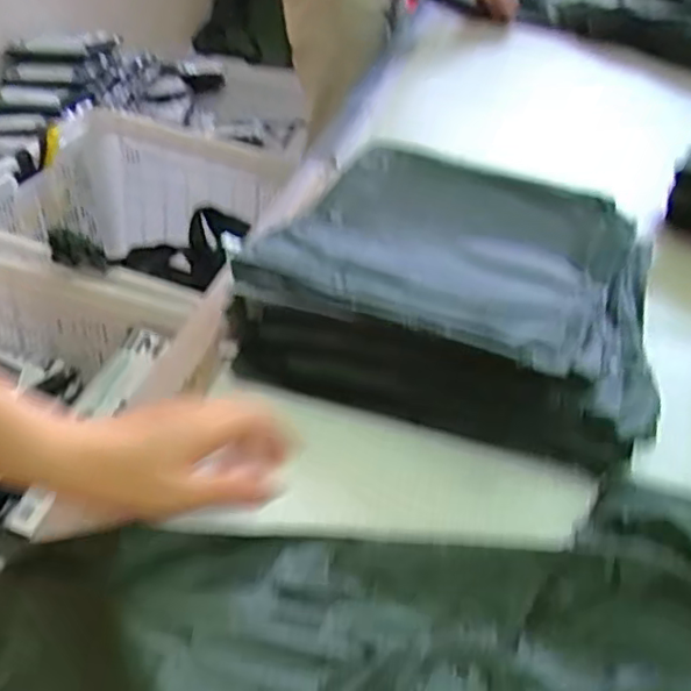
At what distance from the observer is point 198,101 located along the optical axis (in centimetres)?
252.8

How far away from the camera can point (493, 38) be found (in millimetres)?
1264

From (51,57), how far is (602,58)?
1463 millimetres

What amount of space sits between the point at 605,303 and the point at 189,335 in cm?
77.0

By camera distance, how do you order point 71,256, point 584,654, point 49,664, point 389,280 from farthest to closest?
1. point 71,256
2. point 389,280
3. point 584,654
4. point 49,664

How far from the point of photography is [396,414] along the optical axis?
0.540 m

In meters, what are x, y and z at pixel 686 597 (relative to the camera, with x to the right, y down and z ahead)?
(0.197, 0.145, 0.426)

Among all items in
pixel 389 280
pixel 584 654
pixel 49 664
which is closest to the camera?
pixel 49 664

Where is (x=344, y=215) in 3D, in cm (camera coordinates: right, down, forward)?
(-0.1, -12.5, 71.0)

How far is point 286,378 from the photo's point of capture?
552mm

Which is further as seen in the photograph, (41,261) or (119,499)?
(41,261)

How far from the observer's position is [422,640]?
1.314 feet

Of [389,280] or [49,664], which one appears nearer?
[49,664]

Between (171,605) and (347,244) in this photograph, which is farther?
(347,244)

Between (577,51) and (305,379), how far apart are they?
3.457 feet

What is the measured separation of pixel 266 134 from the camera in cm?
247.9

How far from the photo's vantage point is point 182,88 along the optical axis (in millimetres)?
2470

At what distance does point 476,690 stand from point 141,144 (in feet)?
5.312

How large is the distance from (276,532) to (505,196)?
18.21 inches

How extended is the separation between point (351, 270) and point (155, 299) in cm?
70.7

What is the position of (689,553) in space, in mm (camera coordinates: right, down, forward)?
(202, 122, 435)

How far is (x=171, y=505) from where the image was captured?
1.271ft

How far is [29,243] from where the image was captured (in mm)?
1332
